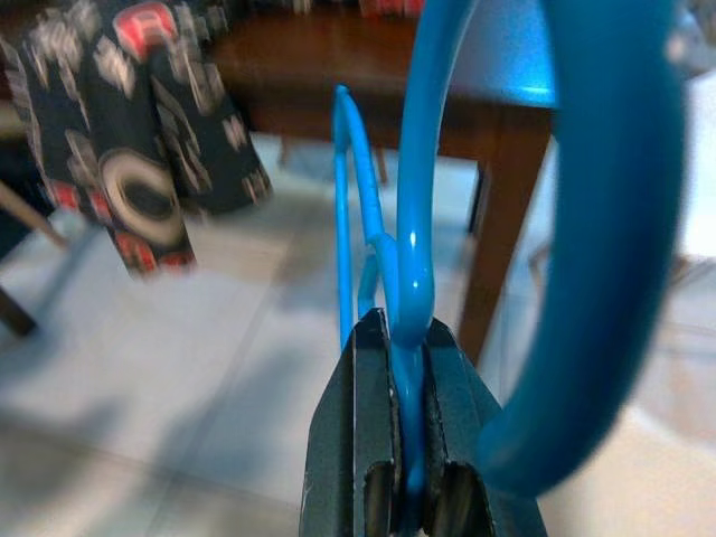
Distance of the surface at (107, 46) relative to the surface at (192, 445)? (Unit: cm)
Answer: 72.0 cm.
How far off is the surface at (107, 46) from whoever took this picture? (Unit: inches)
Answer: 15.7 in.
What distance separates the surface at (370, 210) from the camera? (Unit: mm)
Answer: 107 mm.
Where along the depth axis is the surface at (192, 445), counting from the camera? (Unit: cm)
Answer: 85.8 cm.
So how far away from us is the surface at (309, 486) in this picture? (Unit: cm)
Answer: 6.4 cm.
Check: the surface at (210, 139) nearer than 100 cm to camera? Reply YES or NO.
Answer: YES.
